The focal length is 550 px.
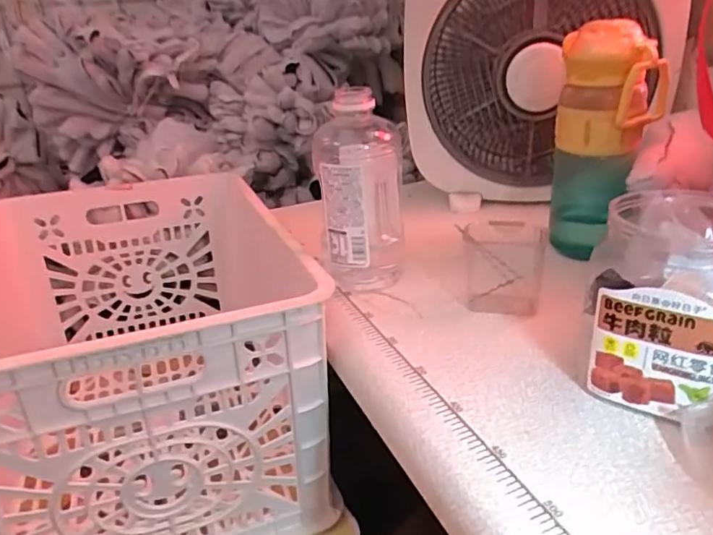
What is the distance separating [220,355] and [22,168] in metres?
0.99

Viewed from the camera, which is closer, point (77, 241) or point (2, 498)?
point (2, 498)

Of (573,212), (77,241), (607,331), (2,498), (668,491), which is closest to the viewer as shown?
(668,491)

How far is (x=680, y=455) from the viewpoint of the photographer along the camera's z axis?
343mm

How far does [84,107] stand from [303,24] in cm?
47.0

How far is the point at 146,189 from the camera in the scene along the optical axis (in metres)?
0.81

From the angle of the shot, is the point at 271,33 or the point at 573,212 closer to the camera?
the point at 573,212

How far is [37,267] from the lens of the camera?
796 mm

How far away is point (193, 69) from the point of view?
1135mm

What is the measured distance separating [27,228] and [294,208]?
37.3cm

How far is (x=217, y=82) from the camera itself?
108.8cm

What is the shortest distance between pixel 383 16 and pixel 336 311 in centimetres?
81.9

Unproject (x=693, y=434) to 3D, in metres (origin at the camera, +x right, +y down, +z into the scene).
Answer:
(0.213, 0.105, 0.348)

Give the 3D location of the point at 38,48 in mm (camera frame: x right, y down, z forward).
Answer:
(-580, -399, 1012)

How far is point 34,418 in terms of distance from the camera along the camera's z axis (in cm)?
41.4

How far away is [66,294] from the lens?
82.7 centimetres

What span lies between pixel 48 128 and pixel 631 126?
3.520 feet

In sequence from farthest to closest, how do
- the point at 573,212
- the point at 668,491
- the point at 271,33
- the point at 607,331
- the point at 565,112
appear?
1. the point at 271,33
2. the point at 573,212
3. the point at 565,112
4. the point at 607,331
5. the point at 668,491

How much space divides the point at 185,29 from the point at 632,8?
76.9 centimetres

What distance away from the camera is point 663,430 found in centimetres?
36.3

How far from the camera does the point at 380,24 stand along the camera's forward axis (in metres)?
1.14

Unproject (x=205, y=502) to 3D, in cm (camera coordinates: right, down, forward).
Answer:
(-14.0, 21.7, 51.2)

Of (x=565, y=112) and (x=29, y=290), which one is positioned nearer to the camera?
(x=565, y=112)
